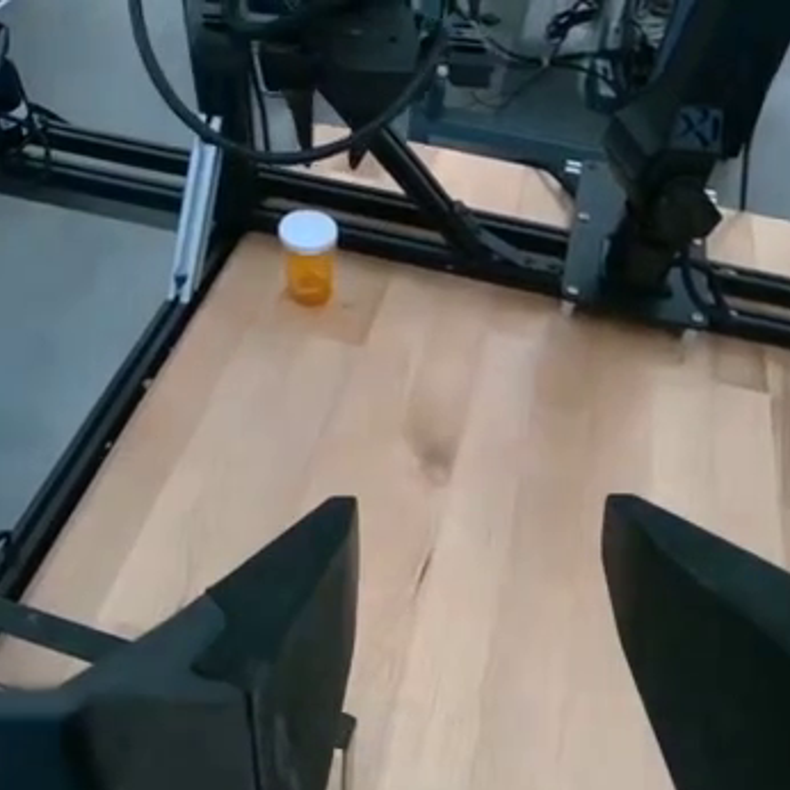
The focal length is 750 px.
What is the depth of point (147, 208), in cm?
68.7
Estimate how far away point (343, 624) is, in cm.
9.1
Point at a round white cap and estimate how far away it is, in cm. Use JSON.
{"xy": [304, 229], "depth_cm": 59.0}
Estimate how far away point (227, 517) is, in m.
0.50
